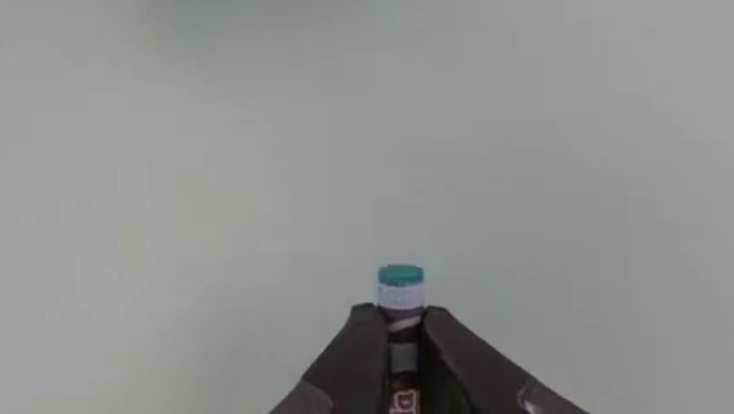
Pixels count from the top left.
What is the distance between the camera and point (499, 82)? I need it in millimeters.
That's 184 mm.

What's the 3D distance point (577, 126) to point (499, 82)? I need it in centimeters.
Around 2.8 cm.

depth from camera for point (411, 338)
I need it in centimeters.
Roughly 9.7 cm.

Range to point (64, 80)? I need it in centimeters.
The camera is 17.9 cm from point (64, 80).

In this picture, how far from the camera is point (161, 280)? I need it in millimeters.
It's 170 mm away.

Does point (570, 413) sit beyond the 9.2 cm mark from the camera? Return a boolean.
false

